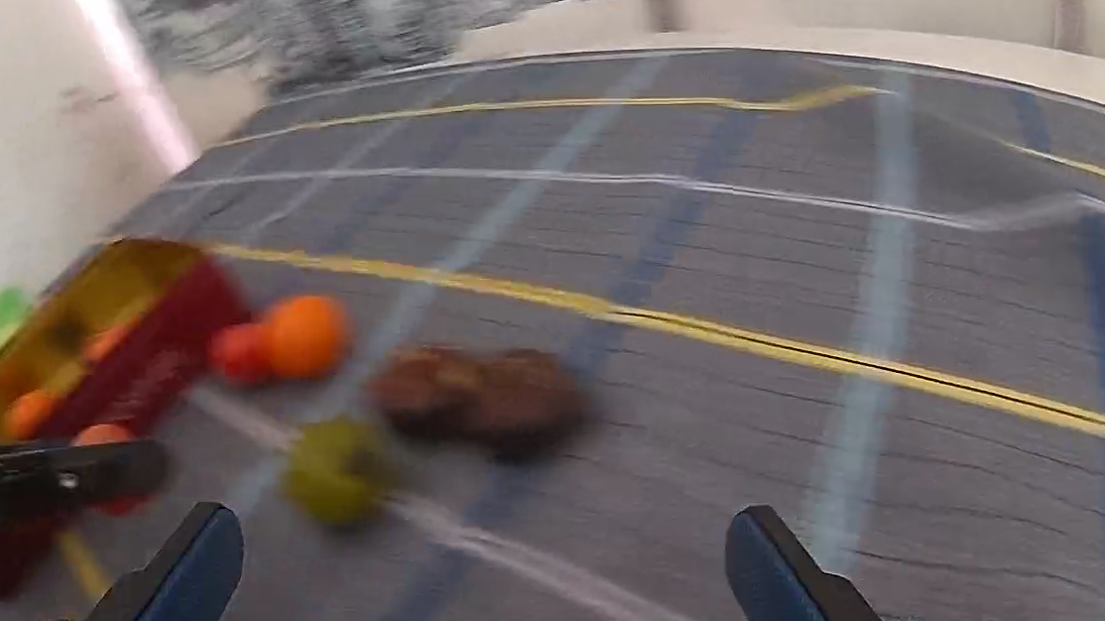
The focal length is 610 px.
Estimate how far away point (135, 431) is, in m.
0.287
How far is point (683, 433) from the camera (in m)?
0.192
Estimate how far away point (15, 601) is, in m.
0.222
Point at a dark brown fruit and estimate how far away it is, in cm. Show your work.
Location: (526, 406)
Endpoints: (483, 442), (560, 365)
Size in the image = sqrt((560 - 483)^2 + (442 - 365)^2) = 109 px
Actual size: about 3.6 cm
Distance from the camera = focal length * actual size / size in the image = 610 * 3.6 / 109 = 20.1 cm
